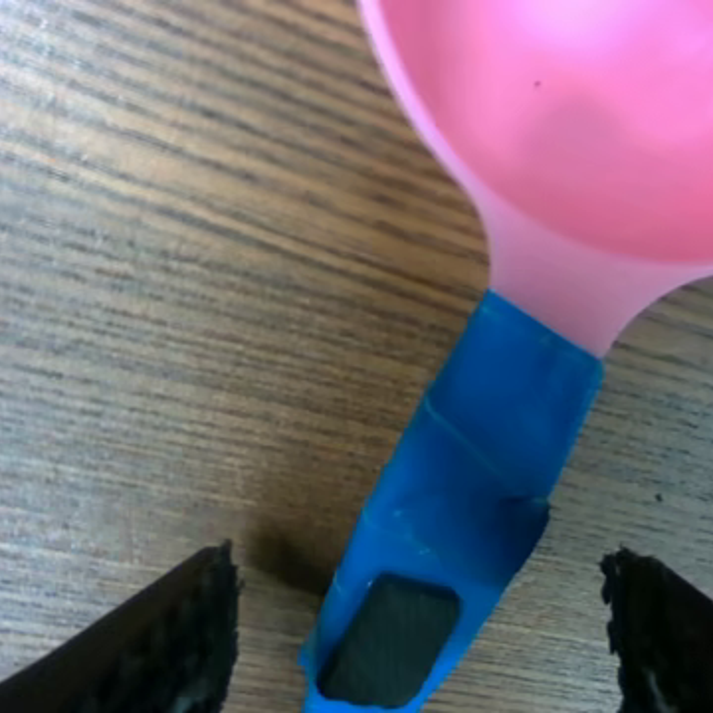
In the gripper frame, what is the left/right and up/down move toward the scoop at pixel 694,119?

1.5 in to the right; 2.4 in up

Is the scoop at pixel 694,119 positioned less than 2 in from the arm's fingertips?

No

